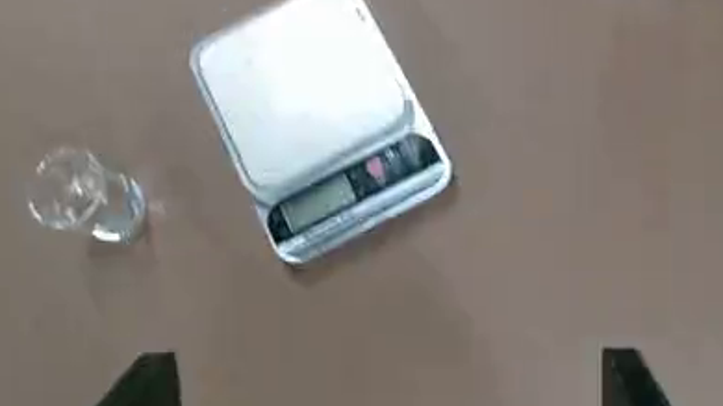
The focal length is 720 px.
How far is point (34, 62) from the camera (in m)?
0.639
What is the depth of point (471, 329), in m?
0.522
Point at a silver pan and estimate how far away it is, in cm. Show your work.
Location: (317, 115)
Edges: (264, 12), (373, 227)
Span in the image = sqrt((373 - 264)^2 + (227 - 12)^2) = 241 px
Actual span: about 19.8 cm
Depth = focal length * actual span / span in the image = 720 * 19.8 / 241 = 59.2 cm
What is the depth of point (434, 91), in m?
0.592
